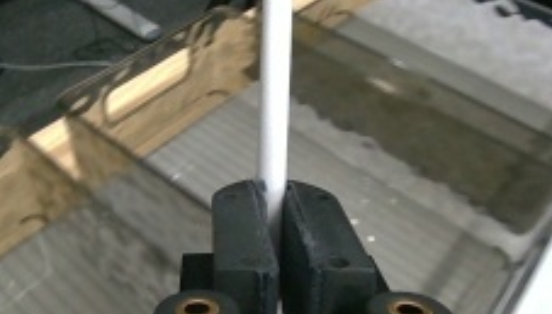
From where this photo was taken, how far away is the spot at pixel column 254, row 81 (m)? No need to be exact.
Roughly 0.45 m from the viewpoint.
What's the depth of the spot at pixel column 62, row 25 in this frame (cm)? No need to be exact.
166 cm from the camera.
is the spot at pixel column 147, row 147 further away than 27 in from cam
no
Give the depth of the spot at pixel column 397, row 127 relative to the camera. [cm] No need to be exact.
36 cm from the camera.
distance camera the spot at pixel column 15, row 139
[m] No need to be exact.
Looks like 0.28 m.
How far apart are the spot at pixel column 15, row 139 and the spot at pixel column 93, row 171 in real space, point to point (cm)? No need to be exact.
Best guess: 6 cm.
